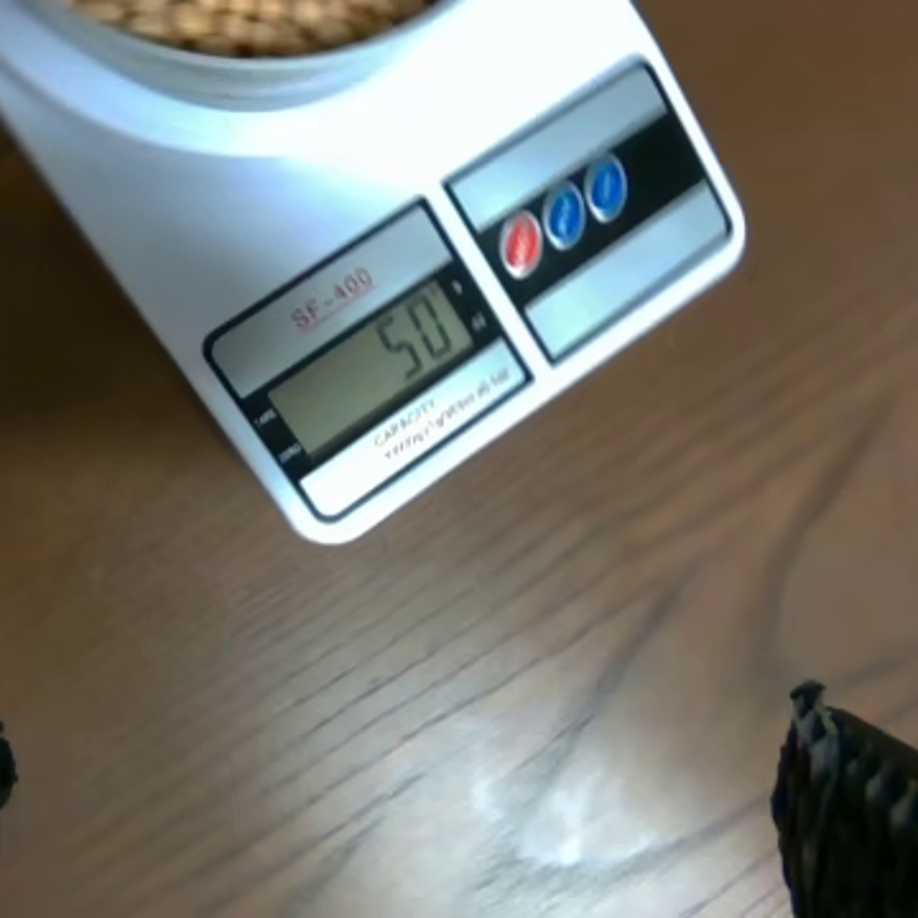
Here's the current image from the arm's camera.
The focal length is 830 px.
end effector to the scale near (396, 246) axial (centimeters)	14
axial distance tip to the display near (411, 340) (centimeters)	13
Cam-frame TCP up/down to face the scale near (396, 246)	up
